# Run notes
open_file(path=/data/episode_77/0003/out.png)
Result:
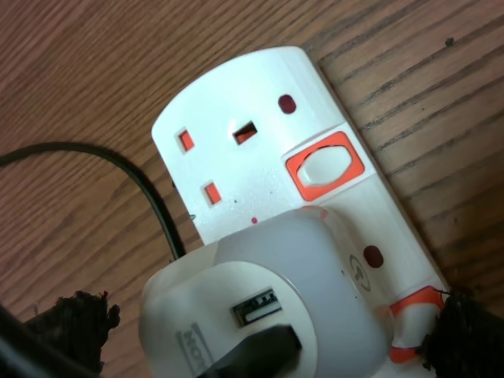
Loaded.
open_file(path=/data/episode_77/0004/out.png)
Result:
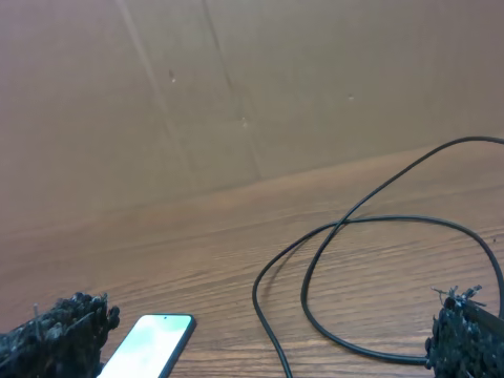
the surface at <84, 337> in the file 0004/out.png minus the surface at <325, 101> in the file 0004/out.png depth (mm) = -489
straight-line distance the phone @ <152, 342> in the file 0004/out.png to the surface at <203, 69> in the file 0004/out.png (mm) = 439
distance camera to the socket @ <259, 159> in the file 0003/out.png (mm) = 113
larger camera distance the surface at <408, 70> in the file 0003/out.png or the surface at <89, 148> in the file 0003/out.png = surface at <89, 148> in the file 0003/out.png
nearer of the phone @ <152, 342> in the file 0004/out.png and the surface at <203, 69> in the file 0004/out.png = phone @ <152, 342> in the file 0004/out.png
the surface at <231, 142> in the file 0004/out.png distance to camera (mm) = 647
